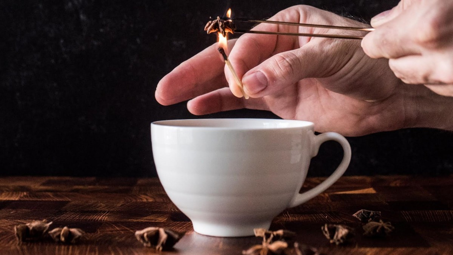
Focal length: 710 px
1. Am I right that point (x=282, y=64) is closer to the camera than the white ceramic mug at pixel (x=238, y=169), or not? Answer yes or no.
No.
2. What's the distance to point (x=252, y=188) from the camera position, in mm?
434 mm.
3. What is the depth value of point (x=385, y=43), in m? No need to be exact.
0.43 m.
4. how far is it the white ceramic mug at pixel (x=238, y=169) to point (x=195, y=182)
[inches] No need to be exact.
1 in.
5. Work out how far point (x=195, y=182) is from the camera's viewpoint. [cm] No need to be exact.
44 cm.
